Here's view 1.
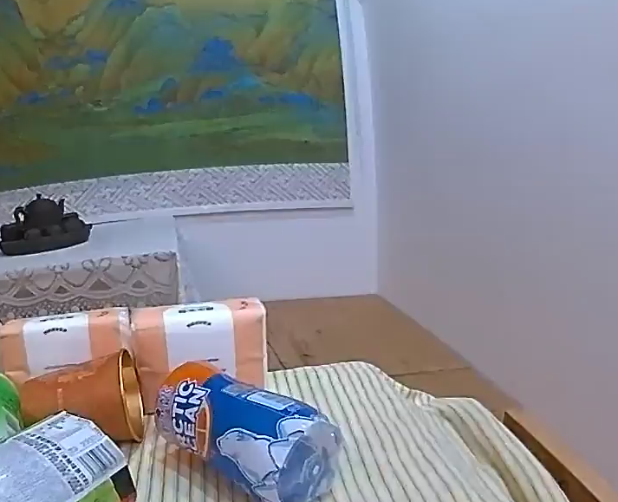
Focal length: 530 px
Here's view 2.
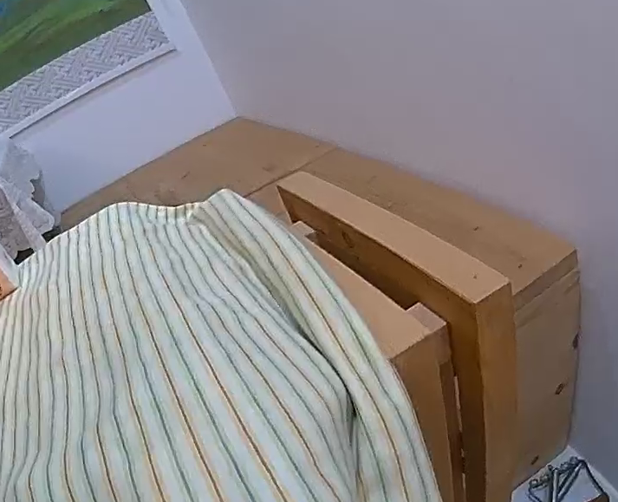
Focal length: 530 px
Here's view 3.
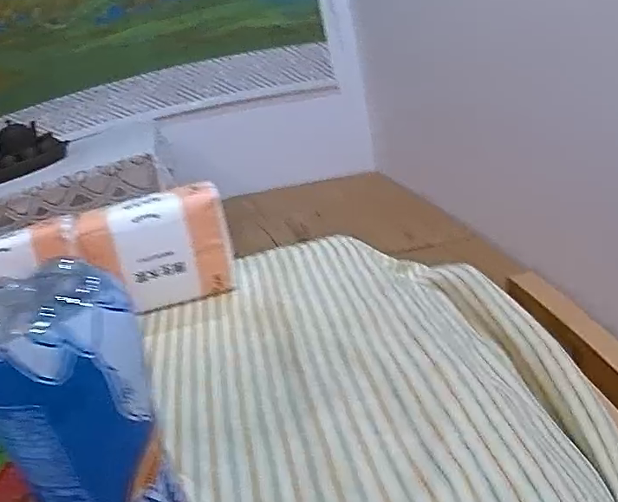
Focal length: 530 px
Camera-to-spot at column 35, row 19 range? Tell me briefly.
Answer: Looks like 4.8 ft.
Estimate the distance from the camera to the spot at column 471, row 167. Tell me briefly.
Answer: Around 4.2 ft.
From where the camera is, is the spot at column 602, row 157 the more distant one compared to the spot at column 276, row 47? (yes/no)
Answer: No
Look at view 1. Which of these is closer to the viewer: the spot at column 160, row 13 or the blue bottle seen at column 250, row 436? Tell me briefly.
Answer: That's the blue bottle seen at column 250, row 436.
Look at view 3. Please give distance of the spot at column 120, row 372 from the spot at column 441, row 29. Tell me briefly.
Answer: Close to 4.2 ft.
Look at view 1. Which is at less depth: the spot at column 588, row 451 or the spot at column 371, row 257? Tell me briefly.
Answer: The spot at column 588, row 451.
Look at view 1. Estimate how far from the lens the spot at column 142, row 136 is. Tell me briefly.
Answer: Estimated at 5.6 ft.
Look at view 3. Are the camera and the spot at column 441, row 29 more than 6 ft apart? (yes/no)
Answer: No
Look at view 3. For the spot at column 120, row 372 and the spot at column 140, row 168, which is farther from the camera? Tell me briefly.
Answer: the spot at column 140, row 168
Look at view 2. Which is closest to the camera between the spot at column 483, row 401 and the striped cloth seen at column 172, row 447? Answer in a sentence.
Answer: That would be the striped cloth seen at column 172, row 447.
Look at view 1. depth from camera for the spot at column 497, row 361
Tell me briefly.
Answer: Looks like 4.0 ft.
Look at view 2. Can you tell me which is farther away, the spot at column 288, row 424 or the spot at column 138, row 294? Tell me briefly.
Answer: It's the spot at column 138, row 294.
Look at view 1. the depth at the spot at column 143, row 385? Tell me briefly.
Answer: About 1.4 ft from the camera.
